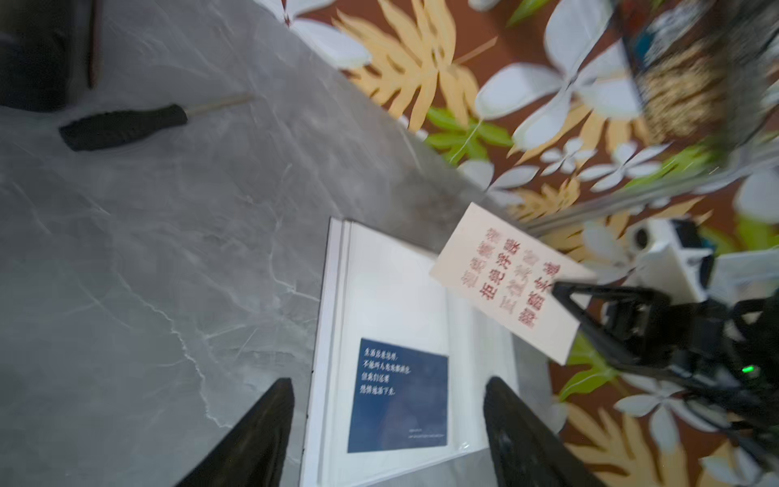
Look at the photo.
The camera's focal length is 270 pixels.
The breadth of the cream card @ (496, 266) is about 9.0 cm.
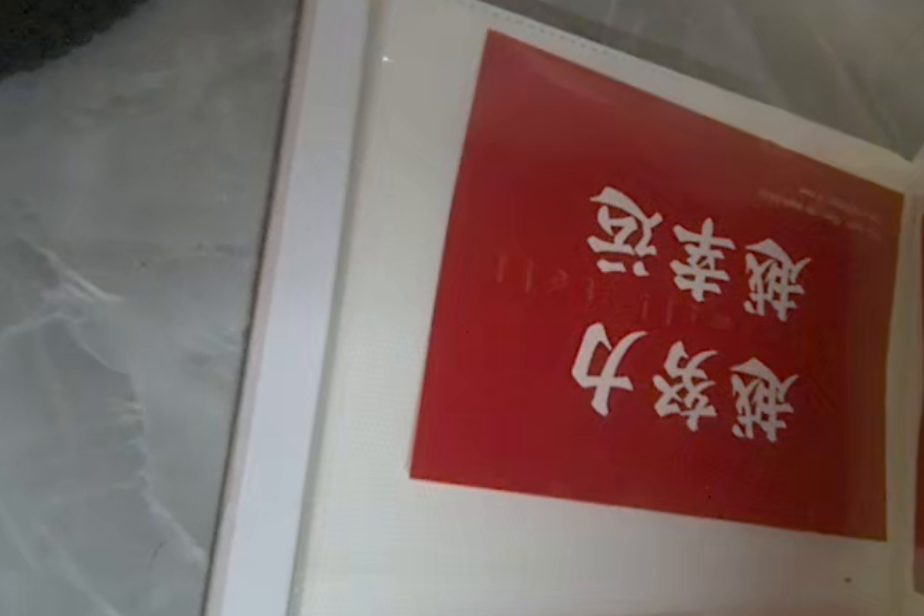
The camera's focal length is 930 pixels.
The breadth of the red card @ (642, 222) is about 9.6 cm.
